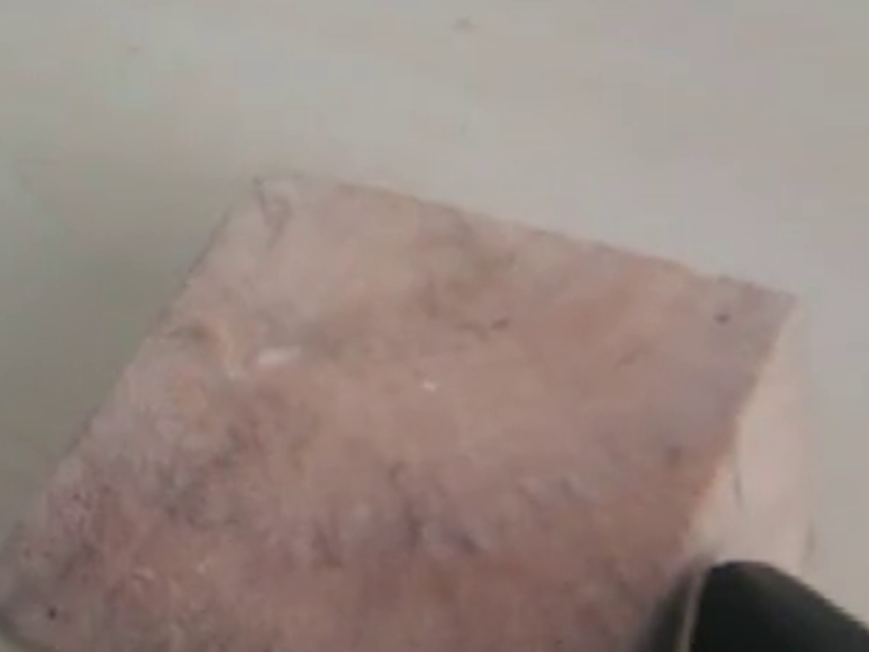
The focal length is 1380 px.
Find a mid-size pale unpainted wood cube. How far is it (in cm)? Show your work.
Position in the image: (367, 546)
Edge pixels: (83, 437), (678, 644)
Size in pixels = √((678 − 83)² + (644 − 437)²) = 630 px
True size ≈ 5.8 cm
Distance from the camera = focal length × true size ÷ size in pixels = 1380 × 5.8 ÷ 630 = 12.7 cm
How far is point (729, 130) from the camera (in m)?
0.217
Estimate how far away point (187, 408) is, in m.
0.136
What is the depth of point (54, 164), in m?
0.264
